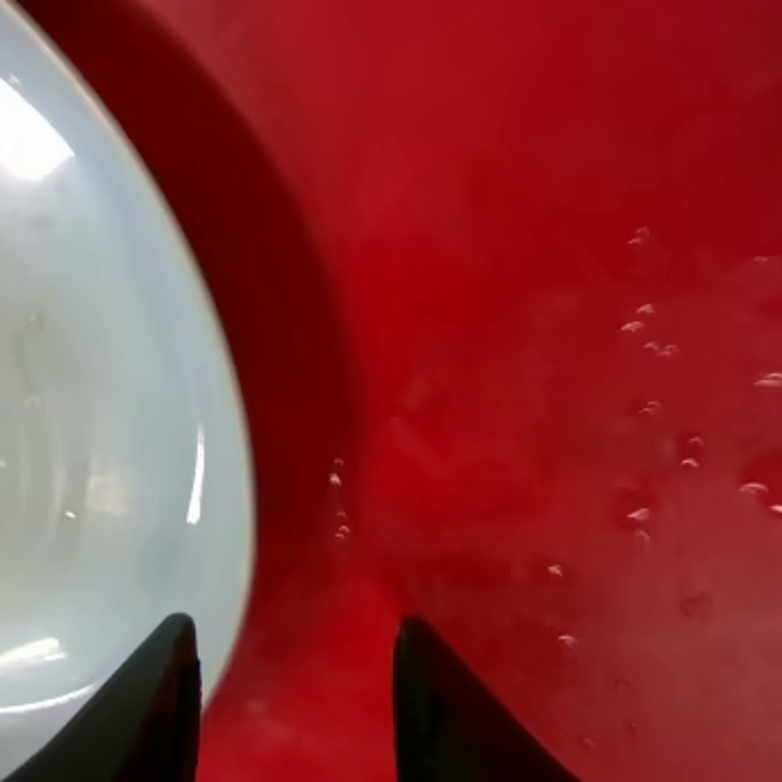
- Which way does the tray located at (x=648, y=326) travel if it's shoved outward, away from the photo's middle, left or right?
- right
- Where, right or left, would the tray located at (x=648, y=326) be in a left-right mirrored copy of the picture?
- left
